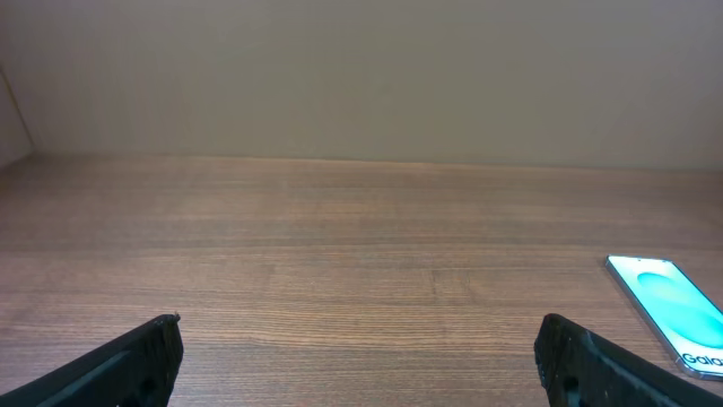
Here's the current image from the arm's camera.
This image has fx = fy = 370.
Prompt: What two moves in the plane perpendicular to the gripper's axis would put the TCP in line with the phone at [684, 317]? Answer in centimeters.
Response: 29.3 cm right, 16.4 cm down

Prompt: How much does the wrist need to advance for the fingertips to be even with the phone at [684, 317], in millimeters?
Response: 181 mm

